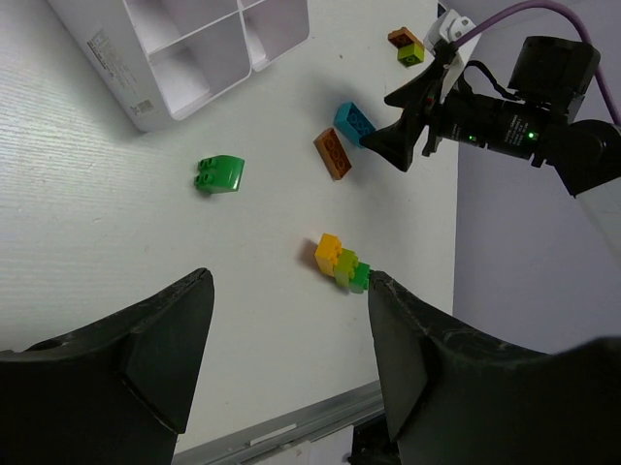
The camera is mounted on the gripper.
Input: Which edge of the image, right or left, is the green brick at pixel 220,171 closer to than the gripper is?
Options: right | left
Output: left
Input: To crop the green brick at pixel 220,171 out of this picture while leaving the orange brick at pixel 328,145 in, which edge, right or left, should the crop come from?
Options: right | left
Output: left
